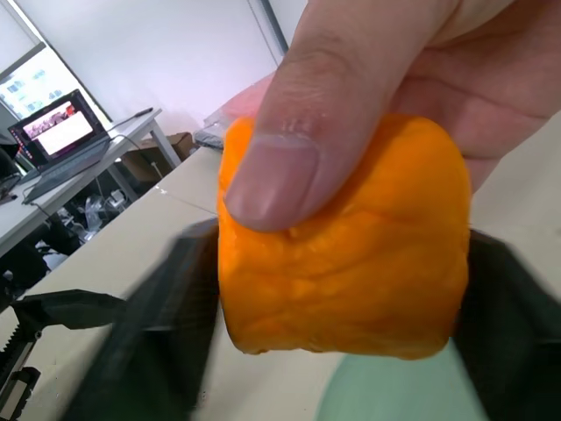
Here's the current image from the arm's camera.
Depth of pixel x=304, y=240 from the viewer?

69mm

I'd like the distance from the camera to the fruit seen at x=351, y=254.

67mm

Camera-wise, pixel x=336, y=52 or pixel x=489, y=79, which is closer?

pixel x=336, y=52

